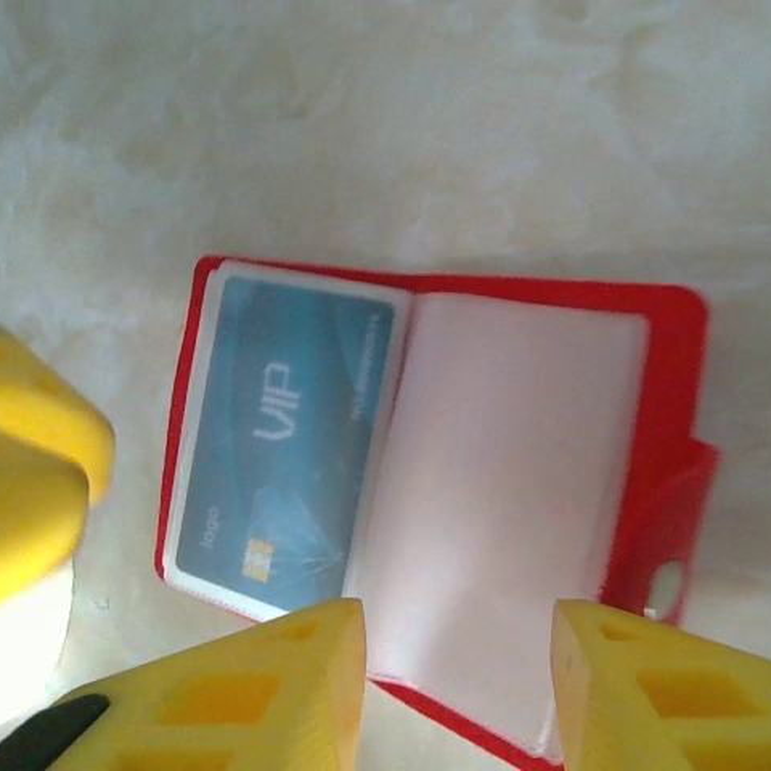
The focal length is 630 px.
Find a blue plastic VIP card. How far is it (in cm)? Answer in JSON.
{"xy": [297, 352], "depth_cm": 17.0}
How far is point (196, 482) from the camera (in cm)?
18.5
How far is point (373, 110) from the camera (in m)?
0.183
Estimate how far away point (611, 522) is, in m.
0.130
